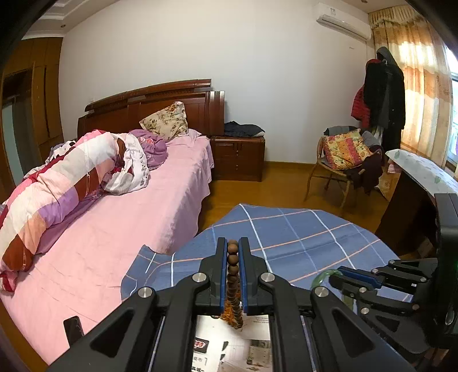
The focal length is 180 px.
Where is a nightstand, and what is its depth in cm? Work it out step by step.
Location: (237, 156)
Opposite edges: (237, 137), (237, 180)
Span in the image = 180 - 137 = 43 px
Physical span ~ 44.5 cm
Depth = focal length * physical span / span in the image = 180 * 44.5 / 43 = 186.3 cm
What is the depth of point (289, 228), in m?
0.40
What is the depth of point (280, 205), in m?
1.51
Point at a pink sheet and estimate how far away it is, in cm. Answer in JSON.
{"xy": [97, 247], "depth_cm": 49.0}
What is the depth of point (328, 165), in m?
1.30
